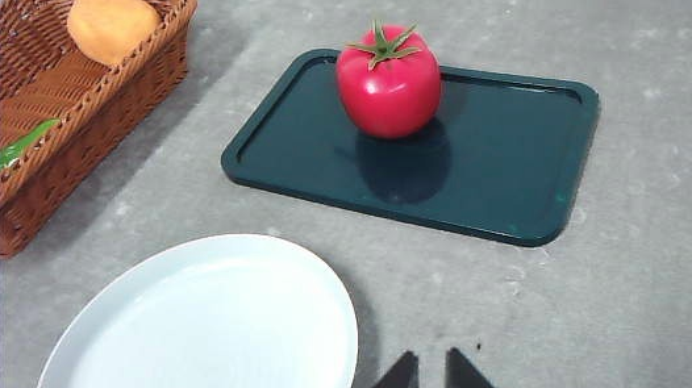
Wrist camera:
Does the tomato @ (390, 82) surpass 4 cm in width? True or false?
True
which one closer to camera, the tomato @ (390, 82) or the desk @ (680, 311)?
The desk is in front.
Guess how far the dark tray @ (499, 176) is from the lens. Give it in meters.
Somewhere near 0.420 m.
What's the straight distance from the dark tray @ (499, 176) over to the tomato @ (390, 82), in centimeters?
Just about 10.1 cm.
